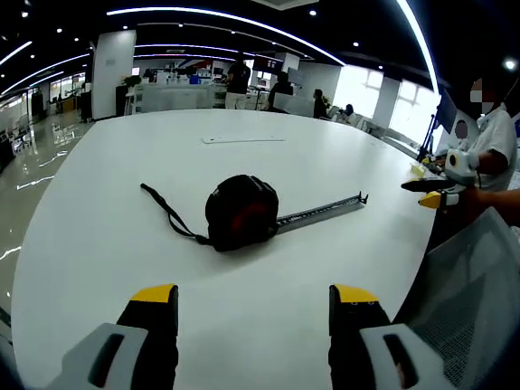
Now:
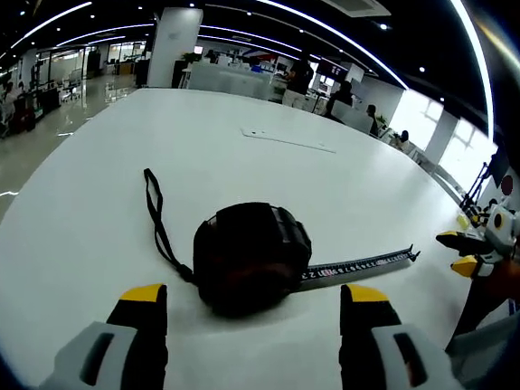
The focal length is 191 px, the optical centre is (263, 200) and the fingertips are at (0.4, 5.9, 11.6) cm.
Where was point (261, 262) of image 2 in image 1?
[251, 204]
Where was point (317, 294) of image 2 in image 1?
[291, 234]
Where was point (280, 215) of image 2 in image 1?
[255, 179]
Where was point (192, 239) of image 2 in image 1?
[203, 212]
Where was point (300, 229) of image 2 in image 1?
[269, 185]
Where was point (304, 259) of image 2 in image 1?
[275, 201]
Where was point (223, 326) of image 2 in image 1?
[230, 267]
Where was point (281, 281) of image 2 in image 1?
[265, 220]
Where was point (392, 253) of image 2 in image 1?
[344, 200]
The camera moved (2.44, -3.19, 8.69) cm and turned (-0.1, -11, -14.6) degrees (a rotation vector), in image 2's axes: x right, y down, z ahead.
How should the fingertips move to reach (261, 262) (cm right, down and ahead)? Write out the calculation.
Match in image 1: (251, 204)
Lens distortion: small
Corrected for the turn = (251, 204) rotated by (0.1, 11, 14.6) degrees = (287, 205)
Shift in y = 205 − 262 = -57 px
Pixels from centre = 205 − 200 = 5 px
Depth = (focal length × move down − pixels from centre × move ahead) ÷ shift = (191 × (-3.19) − 5 × 8.69) ÷ (-57) = (-609.29 − 43.45) ÷ (-57) = -652.74 ÷ (-57) = 11.5 cm
Right of the camera = (x − centre x) × depth ÷ focal length = (261 − 263) × 11.5 ÷ 191 = -0.1 cm
Down from the camera = (y − centre y) × depth ÷ focal length = (262 − 200) × 11.5 ÷ 191 = 3.7 cm
From the fingertips = (right, down, depth) − fingertips = (-0.1, 3.7, 11.5) − (0.4, 5.9, 11.6) = (-0.5, -2.2, -0.1) cm
Would the fingertips close on that exact spot? no
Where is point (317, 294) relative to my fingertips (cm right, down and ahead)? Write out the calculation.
Match in image 1: (291, 234)
Lens distortion: too large to triangulate
Depth ≈ 17.1 cm
Right of the camera ≈ 5.5 cm
Down from the camera ≈ 9.5 cm
From the fingertips = (right, down, depth) − fingertips = (5.5, 9.5, 17.1) − (0.4, 5.9, 11.6) = (5.1, 3.6, 5.5) cm
Would the fingertips close on that exact spot? no
